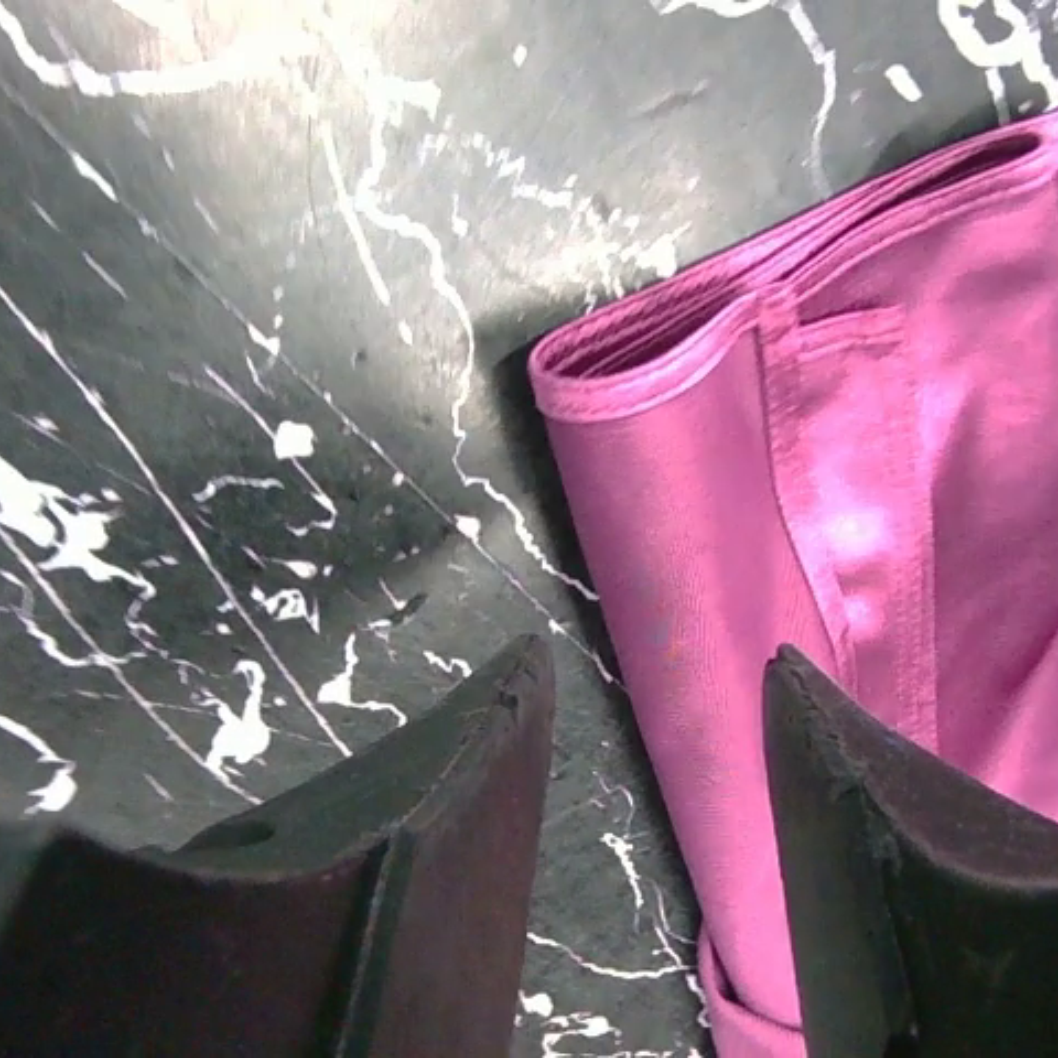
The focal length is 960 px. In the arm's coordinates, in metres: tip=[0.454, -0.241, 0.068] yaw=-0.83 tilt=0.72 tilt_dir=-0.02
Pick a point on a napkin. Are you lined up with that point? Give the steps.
Napkin: at (900, 510)
Where the gripper would land if it went straight down: (524, 545)
Error right in the picture ≈ 0.092 m
Error up in the picture ≈ -0.007 m (measured in the arm's xy plane; from this camera angle, the point appears above the landing spot)
Picture right, in the arm's axes = (cos(yaw), sin(yaw)) = (cos(-0.83), sin(-0.83)) = (0.675, -0.738)
Picture up, in the arm's axes = (-sin(yaw), cos(yaw)) = (0.738, 0.675)
Move = error right × picture right + error up × picture up = 0.092 × (0.675, -0.738) + (-0.007) × (0.738, 0.675) = (0.057, -0.073) m
Goal = tip + move = (0.454, -0.241) + (0.057, -0.073) = (0.511, -0.314) m
Length of the move = √(0.057² + (-0.073)²) = 0.093 m
Lined up (within 0.02 m)? 0.093 ≥ 0.02, so no
